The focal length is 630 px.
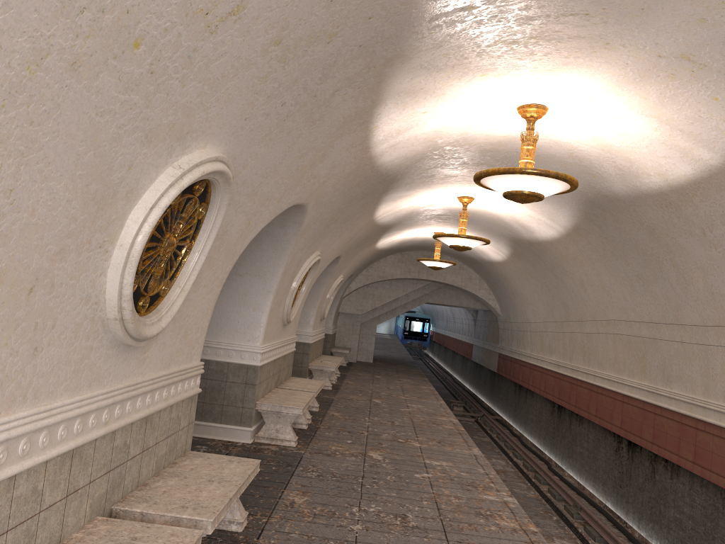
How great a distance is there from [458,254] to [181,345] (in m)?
15.3

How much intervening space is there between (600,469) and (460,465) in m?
4.47

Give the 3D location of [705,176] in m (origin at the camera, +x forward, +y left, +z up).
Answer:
(6.04, -3.30, 0.92)

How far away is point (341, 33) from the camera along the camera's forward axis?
363 cm

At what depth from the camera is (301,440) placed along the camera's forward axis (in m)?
8.39

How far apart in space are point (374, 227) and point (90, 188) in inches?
385

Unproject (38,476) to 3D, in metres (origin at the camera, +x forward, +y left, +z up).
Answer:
(2.83, 1.46, -0.92)

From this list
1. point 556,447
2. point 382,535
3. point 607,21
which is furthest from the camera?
point 556,447

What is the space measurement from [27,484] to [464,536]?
12.4ft

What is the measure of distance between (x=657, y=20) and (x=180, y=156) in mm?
3285

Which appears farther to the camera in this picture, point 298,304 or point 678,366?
point 298,304

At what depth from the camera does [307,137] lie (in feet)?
16.0

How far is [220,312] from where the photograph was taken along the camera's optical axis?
8.02 metres

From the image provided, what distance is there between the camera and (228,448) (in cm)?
749

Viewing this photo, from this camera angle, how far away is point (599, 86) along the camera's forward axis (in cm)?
545

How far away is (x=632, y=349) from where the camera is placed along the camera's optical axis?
10.0 m

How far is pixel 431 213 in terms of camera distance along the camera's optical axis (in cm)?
1284

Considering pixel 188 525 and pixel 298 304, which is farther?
pixel 298 304

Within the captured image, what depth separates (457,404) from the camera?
66.6ft

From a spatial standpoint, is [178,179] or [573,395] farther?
[573,395]

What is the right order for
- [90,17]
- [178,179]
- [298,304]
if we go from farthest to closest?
[298,304] → [178,179] → [90,17]

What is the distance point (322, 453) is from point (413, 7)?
5.64m

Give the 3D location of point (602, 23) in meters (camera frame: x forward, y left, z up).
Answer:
(4.40, -1.68, 1.74)
